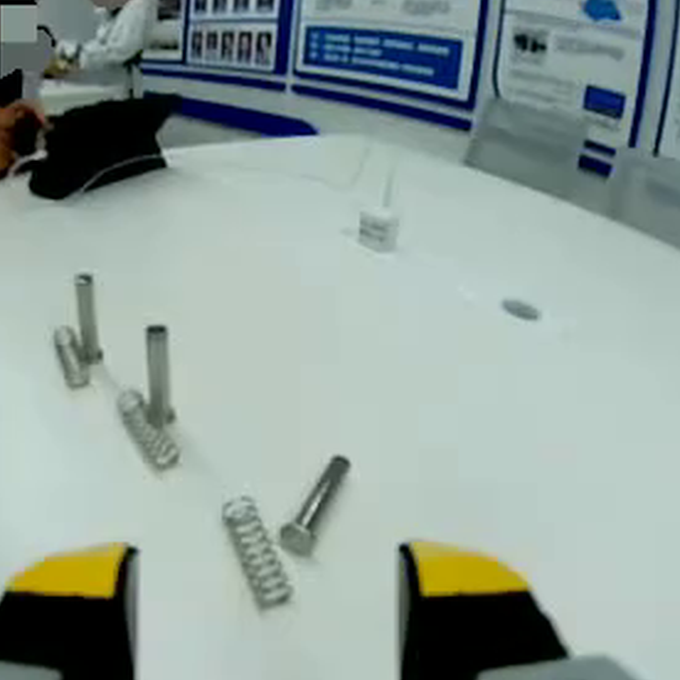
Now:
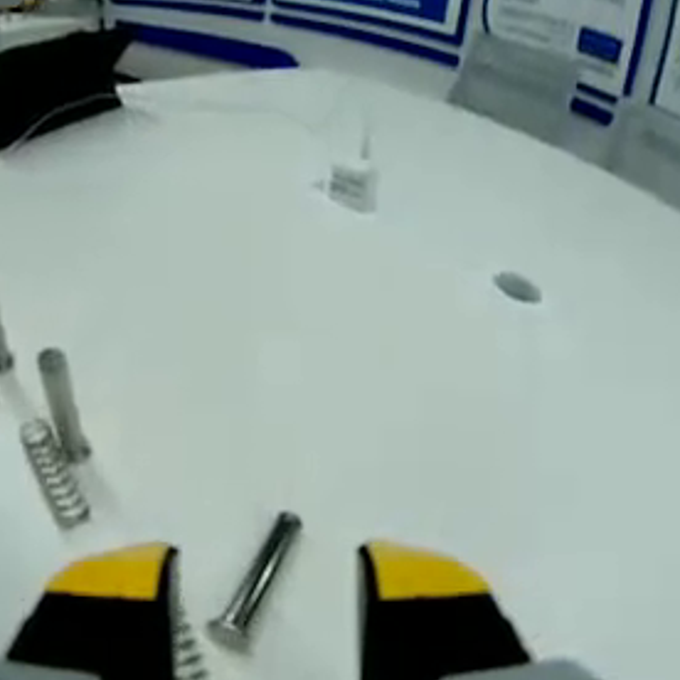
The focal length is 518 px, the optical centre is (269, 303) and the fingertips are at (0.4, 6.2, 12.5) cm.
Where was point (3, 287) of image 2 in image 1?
[99, 292]
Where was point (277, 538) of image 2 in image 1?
[331, 472]
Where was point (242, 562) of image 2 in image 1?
[306, 487]
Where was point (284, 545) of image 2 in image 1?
[337, 476]
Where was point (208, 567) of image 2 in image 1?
[276, 497]
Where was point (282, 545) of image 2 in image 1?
[335, 475]
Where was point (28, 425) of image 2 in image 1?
[123, 396]
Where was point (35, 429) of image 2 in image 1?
[130, 399]
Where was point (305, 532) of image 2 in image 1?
[352, 474]
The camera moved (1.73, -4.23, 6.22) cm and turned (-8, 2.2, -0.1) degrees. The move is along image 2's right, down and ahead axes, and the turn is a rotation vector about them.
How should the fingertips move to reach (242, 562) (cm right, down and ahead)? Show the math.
Match in image 1: (306, 487)
Lens distortion: too large to triangulate
Depth ≈ 18.2 cm
Right of the camera ≈ -1.1 cm
Down from the camera ≈ 10.0 cm
Offset = (right, down, depth) - fingertips = (-1.1, 10.0, 18.2) - (0.4, 6.2, 12.5) = (-1.5, 3.8, 5.7) cm
Would the fingertips close on that exact spot? no
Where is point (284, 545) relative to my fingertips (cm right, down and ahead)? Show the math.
Match in image 1: (337, 476)
Lens distortion: significant, but it mostly cancels in the depth
Corrected for the turn = (337, 476) rotated by (8, -2.2, 0.1) degrees = (315, 398)
Disparity in y = 398 - 545 = -147 px
Pixels from centre = 398 - 303 = 95 px
Depth = (focal length × move down - pixels from centre × move ahead) / disparity = (518 × (-4.23) - 95 × 6.22) / (-147) = (-2191.14 - 590.9) / (-147) = -2782.04 / (-147) = 18.9 cm
Right of the camera ≈ 0.6 cm
Down from the camera ≈ 9.6 cm
Offset = (right, down, depth) - fingertips = (0.6, 9.6, 18.9) - (0.4, 6.2, 12.5) = (0.2, 3.4, 6.4) cm
Would the fingertips close on that exact spot? no
